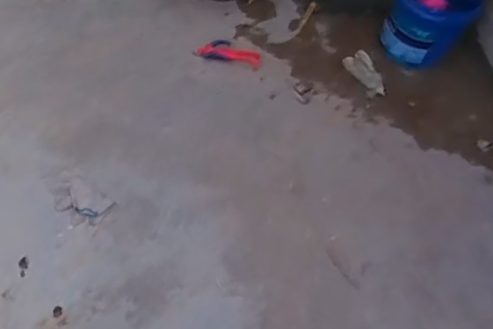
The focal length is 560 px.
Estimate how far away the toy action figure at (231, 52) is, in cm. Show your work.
Endpoints: (196, 48), (260, 62)
Actual size ≈ 22.2 cm
Size in pixels = √((260 - 196)² + (62 - 48)²) = 66 px
Distance from the camera = focal length × actual size / size in pixels = 560 × 22.2 / 66 = 188.4 cm
